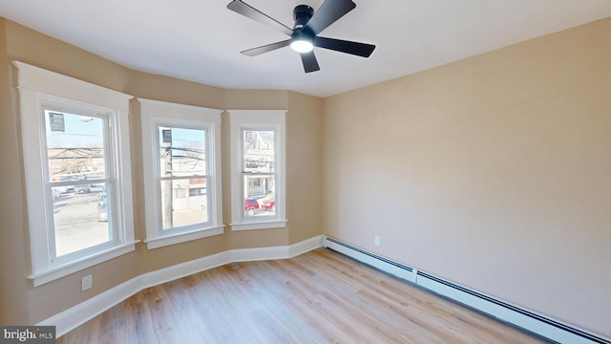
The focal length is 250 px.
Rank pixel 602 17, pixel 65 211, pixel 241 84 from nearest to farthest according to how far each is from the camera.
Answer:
pixel 602 17
pixel 65 211
pixel 241 84

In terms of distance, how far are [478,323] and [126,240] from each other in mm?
3598

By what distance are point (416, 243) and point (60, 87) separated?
12.6 ft

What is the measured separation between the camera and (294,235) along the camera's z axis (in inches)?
149

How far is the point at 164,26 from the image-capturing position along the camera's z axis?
1883mm

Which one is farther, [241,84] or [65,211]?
[241,84]

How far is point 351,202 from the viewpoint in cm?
371

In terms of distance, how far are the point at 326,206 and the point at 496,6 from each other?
3.12m

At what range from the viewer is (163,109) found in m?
2.91

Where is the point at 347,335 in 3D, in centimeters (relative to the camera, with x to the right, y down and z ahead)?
(36, 141, 212)

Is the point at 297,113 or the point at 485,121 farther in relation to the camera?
the point at 297,113

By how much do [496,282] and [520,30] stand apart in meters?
2.20

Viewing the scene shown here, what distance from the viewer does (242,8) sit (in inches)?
54.2

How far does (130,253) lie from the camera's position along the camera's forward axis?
272cm

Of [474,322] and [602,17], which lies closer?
[602,17]

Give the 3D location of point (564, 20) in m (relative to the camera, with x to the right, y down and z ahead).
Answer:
(1.91, -1.12, 1.82)

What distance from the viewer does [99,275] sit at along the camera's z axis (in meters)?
2.42

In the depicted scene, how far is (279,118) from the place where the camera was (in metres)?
3.55

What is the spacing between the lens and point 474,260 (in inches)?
97.0

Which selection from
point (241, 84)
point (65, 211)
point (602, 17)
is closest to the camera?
point (602, 17)

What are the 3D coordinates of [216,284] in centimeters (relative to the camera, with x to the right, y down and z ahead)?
(-107, 134, 295)

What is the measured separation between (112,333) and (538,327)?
11.9 ft

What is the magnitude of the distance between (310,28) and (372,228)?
267 cm
